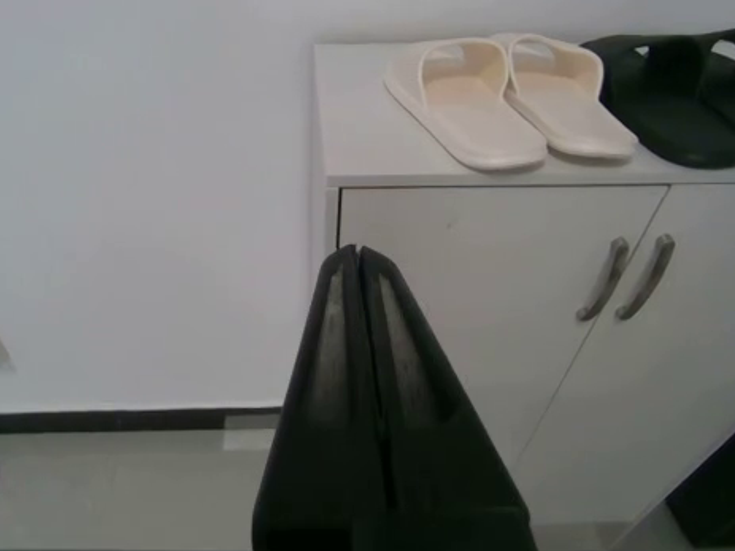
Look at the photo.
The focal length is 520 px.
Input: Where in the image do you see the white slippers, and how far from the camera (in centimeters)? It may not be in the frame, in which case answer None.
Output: column 507, row 97, 40.3 centimetres
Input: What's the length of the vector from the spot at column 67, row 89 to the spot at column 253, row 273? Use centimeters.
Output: 30.6 centimetres
